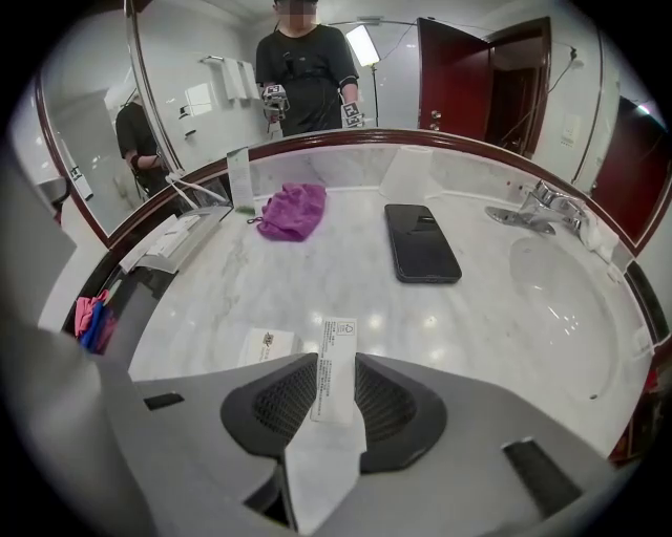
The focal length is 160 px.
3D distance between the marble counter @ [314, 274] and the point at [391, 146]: 12.1 inches
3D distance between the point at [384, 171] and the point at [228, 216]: 15.6 inches
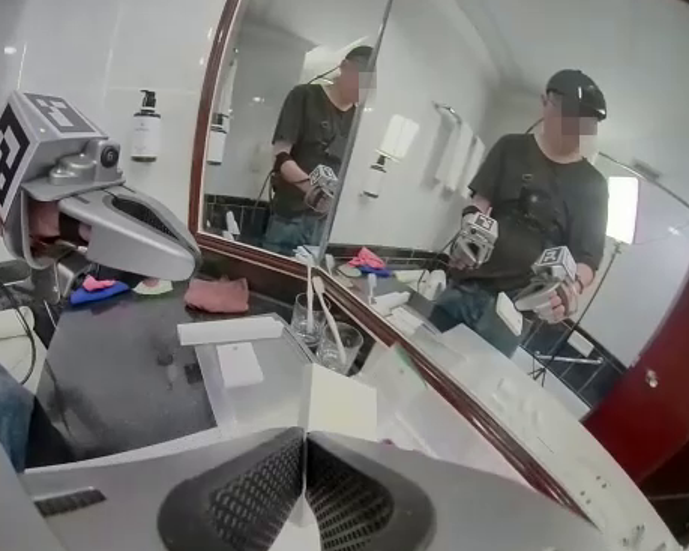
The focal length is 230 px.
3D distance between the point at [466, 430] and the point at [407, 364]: 5.6 inches
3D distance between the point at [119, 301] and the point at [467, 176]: 65.6 inches
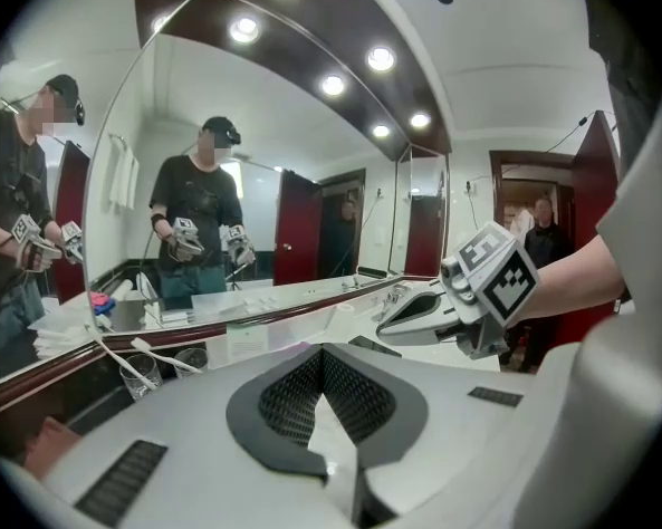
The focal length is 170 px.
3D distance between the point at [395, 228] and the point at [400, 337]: 57.3 inches
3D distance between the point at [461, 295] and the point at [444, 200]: 53.8 inches
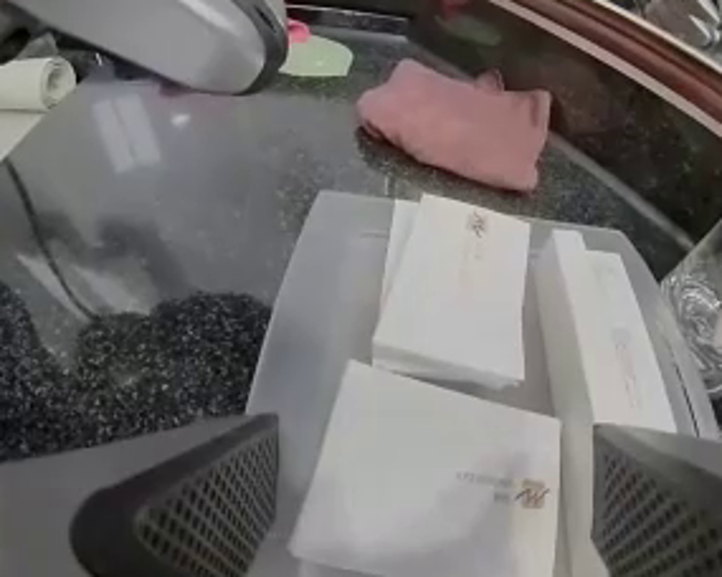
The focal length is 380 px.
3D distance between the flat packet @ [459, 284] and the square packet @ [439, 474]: 2.7 inches
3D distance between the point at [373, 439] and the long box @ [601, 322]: 4.1 inches
